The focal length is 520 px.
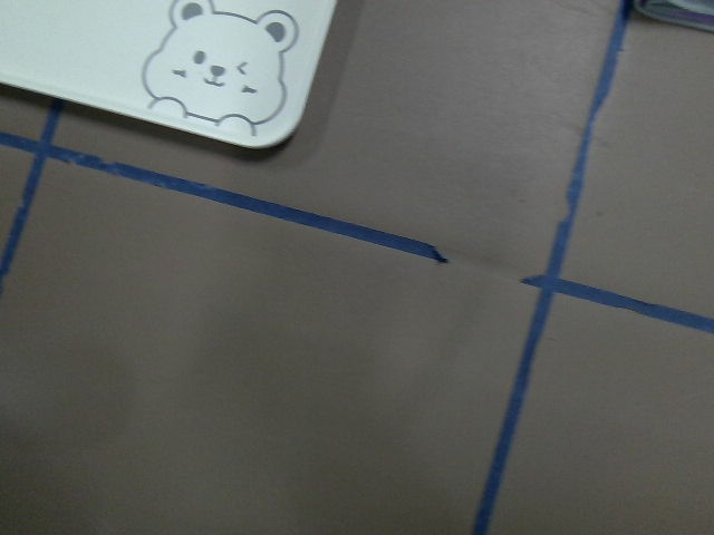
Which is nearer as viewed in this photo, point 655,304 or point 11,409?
point 655,304

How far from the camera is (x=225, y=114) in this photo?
38.9 cm

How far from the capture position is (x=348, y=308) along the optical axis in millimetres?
374

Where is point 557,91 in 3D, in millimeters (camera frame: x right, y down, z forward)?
(145, -127, 376)

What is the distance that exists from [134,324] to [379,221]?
198mm

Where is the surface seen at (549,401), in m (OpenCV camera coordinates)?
(0.133, 0.095, 0.360)

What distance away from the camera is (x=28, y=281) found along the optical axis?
1.283ft

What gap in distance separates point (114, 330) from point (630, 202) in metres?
0.39

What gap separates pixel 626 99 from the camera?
0.37 metres

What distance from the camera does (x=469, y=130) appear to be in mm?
378

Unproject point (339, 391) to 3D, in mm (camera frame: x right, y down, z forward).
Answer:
(-13, 91, 371)

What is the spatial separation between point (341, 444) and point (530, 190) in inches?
8.94

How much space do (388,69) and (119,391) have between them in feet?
1.02

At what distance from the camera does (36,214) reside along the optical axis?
15.53 inches

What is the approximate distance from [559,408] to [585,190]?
0.512 feet

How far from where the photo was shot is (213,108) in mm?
390

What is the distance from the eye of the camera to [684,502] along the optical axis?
0.35 meters

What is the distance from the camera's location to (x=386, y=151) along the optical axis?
0.38 meters

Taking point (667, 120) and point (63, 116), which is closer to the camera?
point (667, 120)

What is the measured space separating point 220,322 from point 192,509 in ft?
0.44

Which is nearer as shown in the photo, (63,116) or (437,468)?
(437,468)
